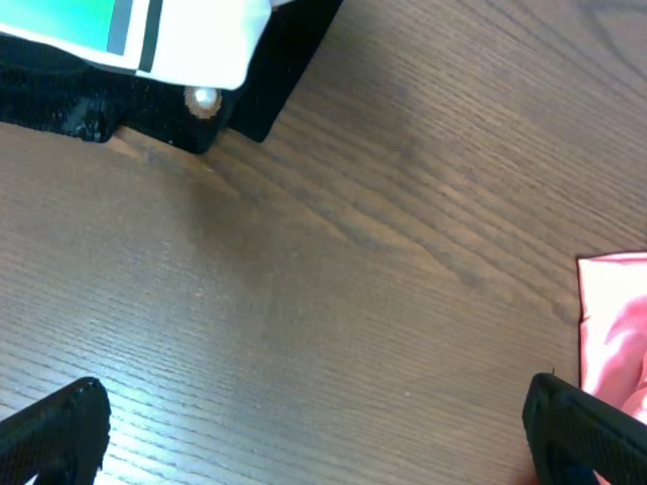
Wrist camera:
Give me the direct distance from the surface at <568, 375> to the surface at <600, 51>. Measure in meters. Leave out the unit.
0.257
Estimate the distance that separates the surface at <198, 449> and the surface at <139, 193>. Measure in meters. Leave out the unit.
0.156
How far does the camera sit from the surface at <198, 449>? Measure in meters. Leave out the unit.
0.257
